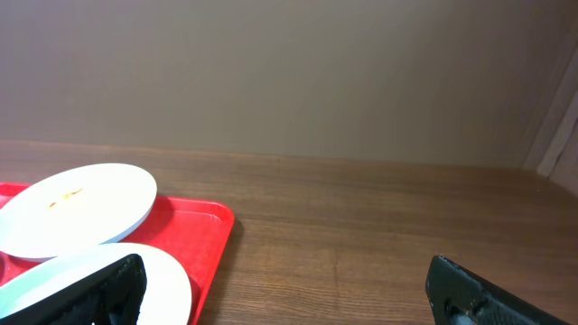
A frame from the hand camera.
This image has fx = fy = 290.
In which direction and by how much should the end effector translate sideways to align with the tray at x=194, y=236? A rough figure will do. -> Left by 12 centimeters
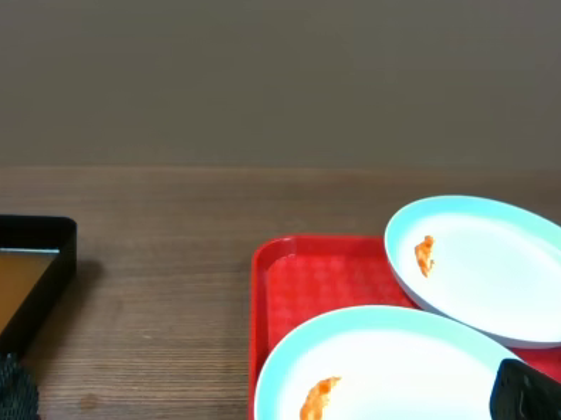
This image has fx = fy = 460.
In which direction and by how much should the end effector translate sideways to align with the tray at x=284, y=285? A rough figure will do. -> Right by 2 centimeters
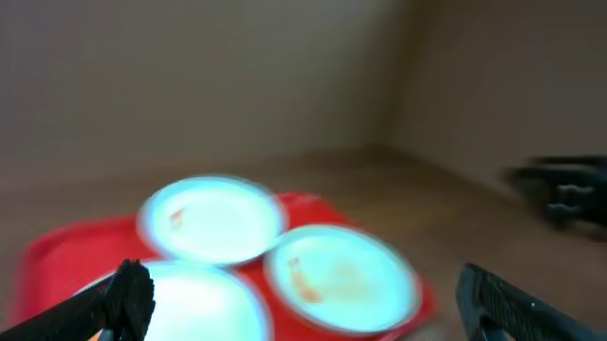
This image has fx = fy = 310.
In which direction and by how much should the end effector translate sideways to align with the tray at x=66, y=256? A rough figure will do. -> Left by 26 centimeters
